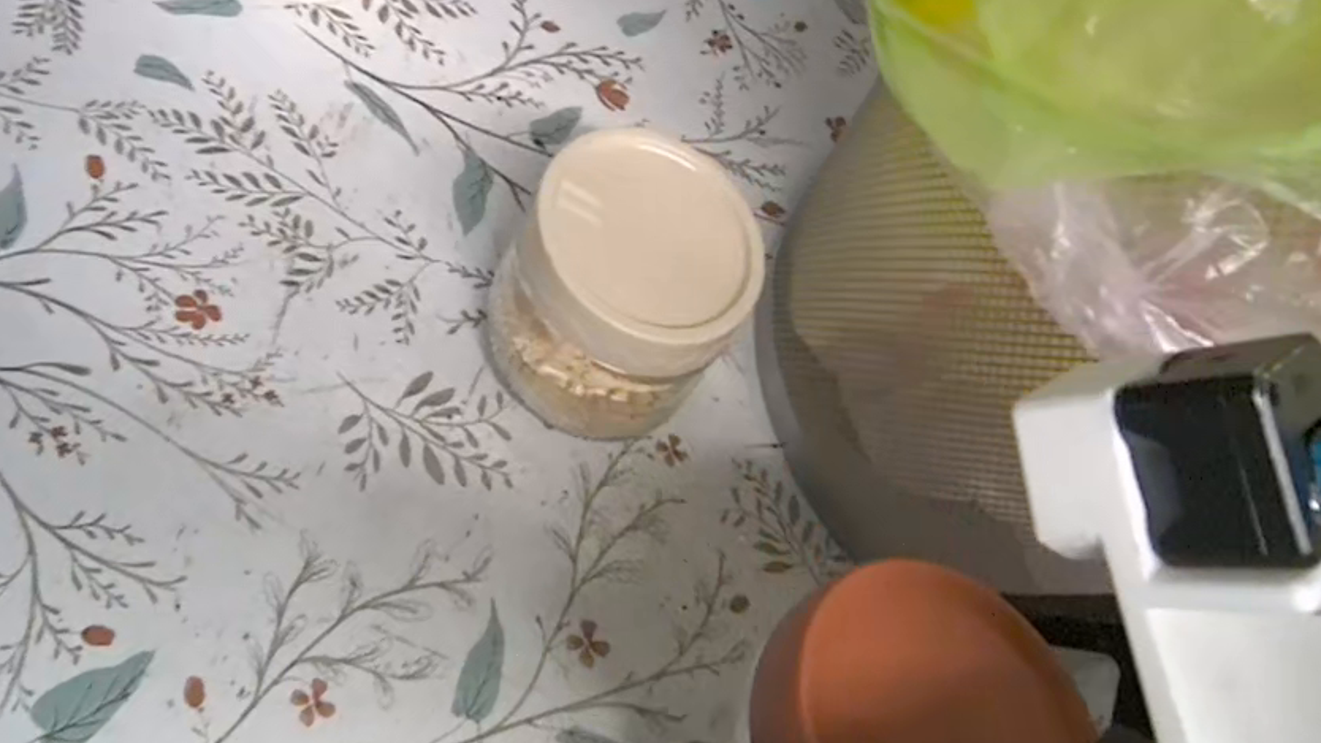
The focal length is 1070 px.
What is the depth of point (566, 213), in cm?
33.5
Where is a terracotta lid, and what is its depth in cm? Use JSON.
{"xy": [914, 696], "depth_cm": 24.2}
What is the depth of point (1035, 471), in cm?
19.6
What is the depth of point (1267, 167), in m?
0.194
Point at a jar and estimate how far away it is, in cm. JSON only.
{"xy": [629, 274], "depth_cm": 33.1}
